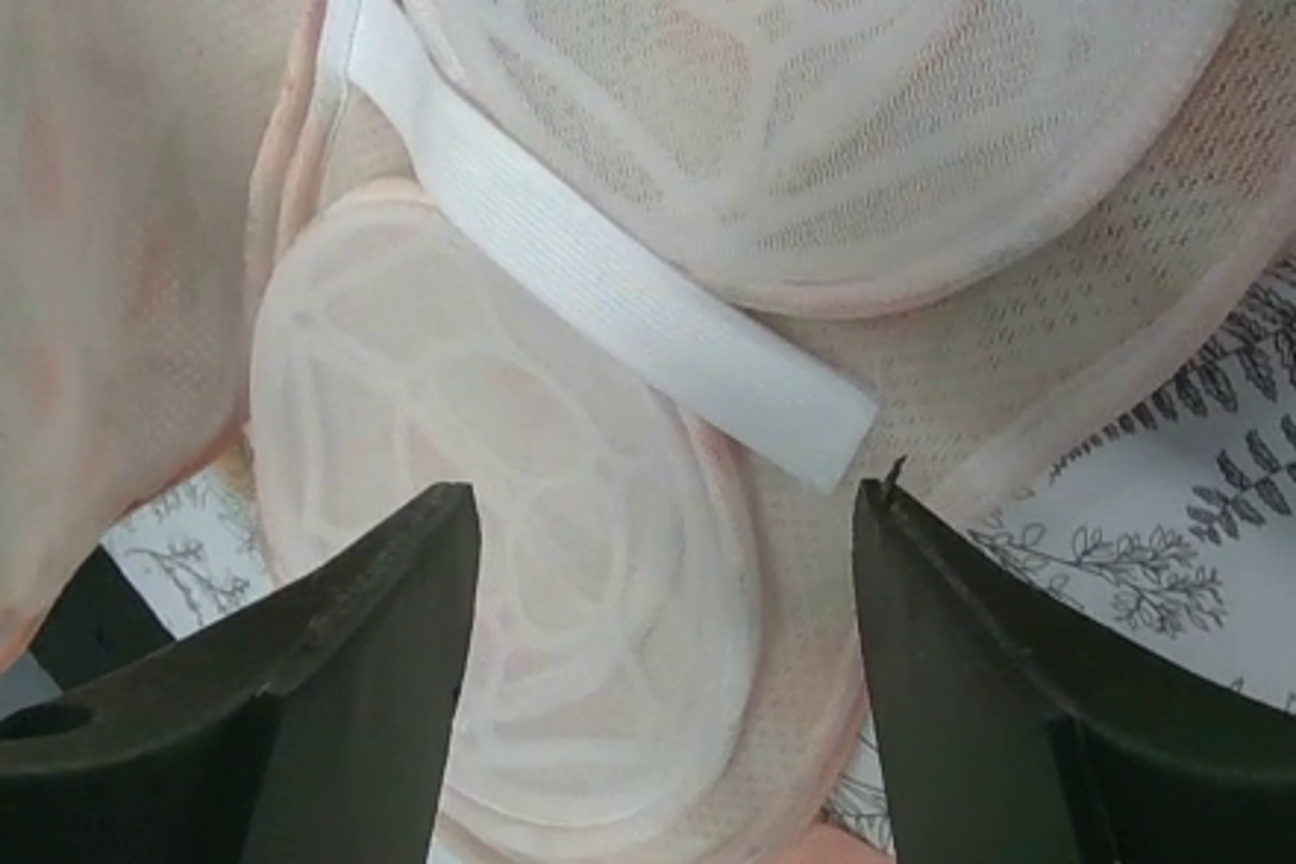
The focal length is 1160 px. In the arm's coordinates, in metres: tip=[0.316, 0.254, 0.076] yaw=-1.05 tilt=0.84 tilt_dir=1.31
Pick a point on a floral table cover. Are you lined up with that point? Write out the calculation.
Floral table cover: at (1265, 521)
Spot straight below the gripper: (844, 408)
Offset right in the image ≈ 0.060 m
Offset up in the image ≈ -0.008 m
Image right, in the arm's axes = (cos(yaw), sin(yaw)) = (cos(-1.05), sin(-1.05)) = (0.498, -0.867)
Image up, in the arm's axes = (-sin(yaw), cos(yaw)) = (0.867, 0.498)
Move = offset right · image right + offset up · image up = 0.060 · (0.498, -0.867) + (-0.008) · (0.867, 0.498) = (0.023, -0.056) m
Target = tip + move = (0.316, 0.254) + (0.023, -0.056) = (0.339, 0.198) m
Length of the move = √(0.023² + (-0.056)²) = 0.061 m
Lined up (within 0.02 m)? 0.061 ≥ 0.02, so no
